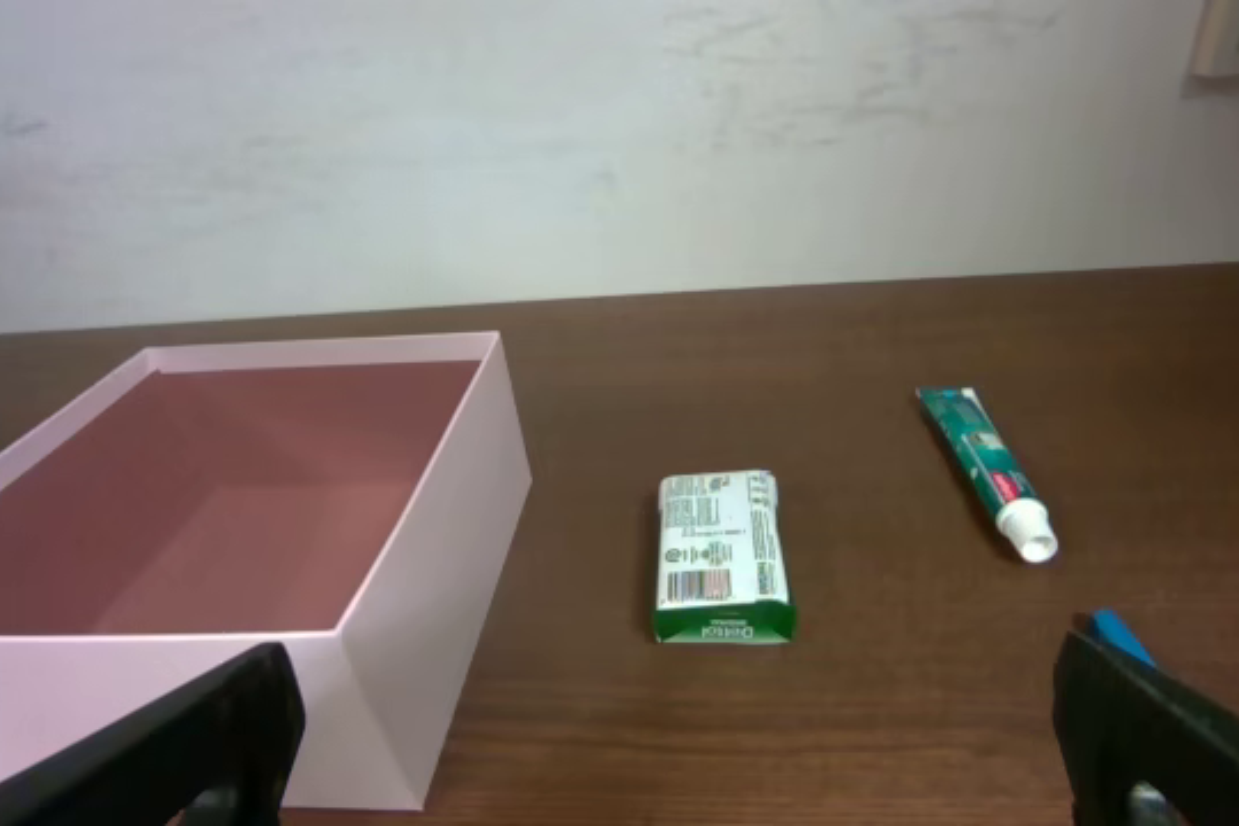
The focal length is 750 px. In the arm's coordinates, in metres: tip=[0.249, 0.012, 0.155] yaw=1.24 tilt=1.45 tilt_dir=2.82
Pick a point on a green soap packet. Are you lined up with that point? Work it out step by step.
Green soap packet: pixel (721, 604)
Spot straight below the gripper: below the image
Error right in the image ≈ 0.014 m
Error up in the image ≈ 0.145 m
Image right, in the arm's axes = (cos(yaw), sin(yaw)) = (cos(1.24), sin(1.24)) = (0.325, 0.946)
Image up, in the arm's axes = (-sin(yaw), cos(yaw)) = (-0.946, 0.325)
Move = error right × image right + error up × image up = 0.014 × (0.325, 0.946) + 0.145 × (-0.946, 0.325) = (-0.133, 0.060) m
New position = tip + move = (0.249, 0.012) + (-0.133, 0.060) = (0.116, 0.072) m
Length of the move = √((-0.133)² + 0.060²) = 0.146 m
Lined up (within 0.02 m)? 0.146 ≥ 0.02, so no
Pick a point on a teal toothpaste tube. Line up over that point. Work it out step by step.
Teal toothpaste tube: pixel (951, 402)
Spot straight below the gripper: below the image
Error right in the image ≈ 0.154 m
Error up in the image ≈ 0.298 m
Image right, in the arm's axes = (cos(yaw), sin(yaw)) = (cos(1.24), sin(1.24)) = (0.325, 0.946)
Image up, in the arm's axes = (-sin(yaw), cos(yaw)) = (-0.946, 0.325)
Move = error right × image right + error up × image up = 0.154 × (0.325, 0.946) + 0.298 × (-0.946, 0.325) = (-0.232, 0.243) m
New position = tip + move = (0.249, 0.012) + (-0.232, 0.243) = (0.017, 0.255) m
Length of the move = √((-0.232)² + 0.243²) = 0.336 m
Already lined up (within 0.02 m)? 0.336 ≥ 0.02, so no
